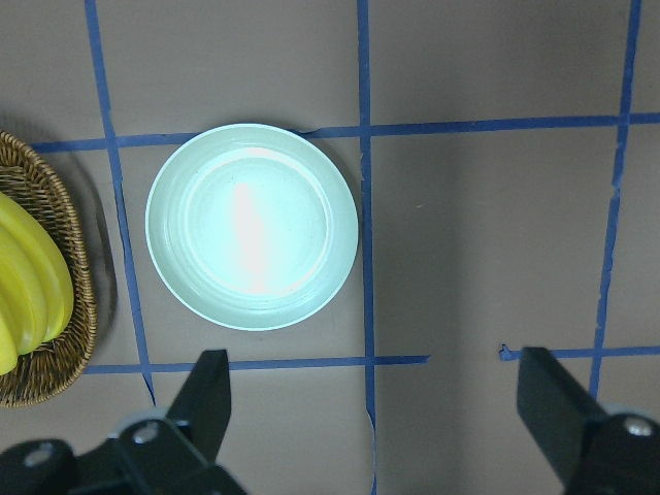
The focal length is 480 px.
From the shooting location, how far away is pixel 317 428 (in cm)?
53.5

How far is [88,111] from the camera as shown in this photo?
17.48 inches

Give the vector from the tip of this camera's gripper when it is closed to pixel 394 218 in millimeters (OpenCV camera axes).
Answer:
(43, -65, 310)

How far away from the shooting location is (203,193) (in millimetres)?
455

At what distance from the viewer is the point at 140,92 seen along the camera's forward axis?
43.9 cm

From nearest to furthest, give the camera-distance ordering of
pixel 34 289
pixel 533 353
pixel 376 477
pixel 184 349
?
1. pixel 533 353
2. pixel 34 289
3. pixel 184 349
4. pixel 376 477

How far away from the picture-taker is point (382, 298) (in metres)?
0.492

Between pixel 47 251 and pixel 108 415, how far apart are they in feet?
0.666

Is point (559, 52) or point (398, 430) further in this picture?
point (398, 430)

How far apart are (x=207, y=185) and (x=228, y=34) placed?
0.443 feet

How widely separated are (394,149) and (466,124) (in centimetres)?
7.0

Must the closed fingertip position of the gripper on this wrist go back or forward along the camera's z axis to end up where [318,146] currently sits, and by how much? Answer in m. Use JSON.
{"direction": "forward", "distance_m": 0.292}

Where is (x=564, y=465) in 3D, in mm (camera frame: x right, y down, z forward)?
(53, 52, 113)

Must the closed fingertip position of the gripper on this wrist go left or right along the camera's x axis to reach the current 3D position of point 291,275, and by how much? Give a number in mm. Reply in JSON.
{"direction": "left", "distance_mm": 58}

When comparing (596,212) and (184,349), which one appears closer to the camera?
(596,212)

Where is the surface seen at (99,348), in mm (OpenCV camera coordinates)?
(-252, 109, 509)

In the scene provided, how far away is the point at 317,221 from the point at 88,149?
22.6cm

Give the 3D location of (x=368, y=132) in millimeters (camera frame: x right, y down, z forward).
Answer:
(28, -105, 448)

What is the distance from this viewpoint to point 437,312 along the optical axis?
0.496 m

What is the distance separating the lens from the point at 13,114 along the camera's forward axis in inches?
17.52

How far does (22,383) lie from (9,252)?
17.2cm

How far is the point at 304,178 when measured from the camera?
0.450m

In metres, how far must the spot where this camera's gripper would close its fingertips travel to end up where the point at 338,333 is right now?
0.348

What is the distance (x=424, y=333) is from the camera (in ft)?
1.650

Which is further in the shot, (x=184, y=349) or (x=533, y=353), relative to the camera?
(x=184, y=349)

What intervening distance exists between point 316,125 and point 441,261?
18.1 centimetres

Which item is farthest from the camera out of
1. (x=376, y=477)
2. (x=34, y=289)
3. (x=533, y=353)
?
(x=376, y=477)
